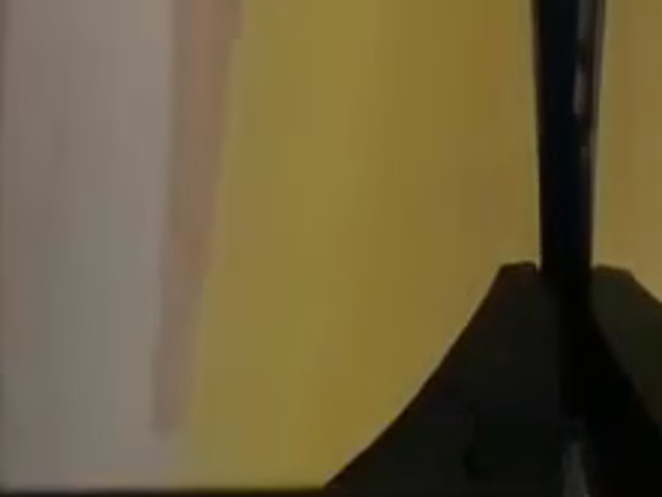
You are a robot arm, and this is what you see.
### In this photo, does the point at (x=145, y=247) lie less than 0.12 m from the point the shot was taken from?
No.

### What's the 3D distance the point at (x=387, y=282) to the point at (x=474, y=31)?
Approx. 0.065 m.

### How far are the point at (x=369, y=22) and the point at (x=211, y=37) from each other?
Approx. 0.040 m.

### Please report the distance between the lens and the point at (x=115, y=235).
Approx. 0.259 m.

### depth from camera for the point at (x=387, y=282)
Approx. 0.243 m.

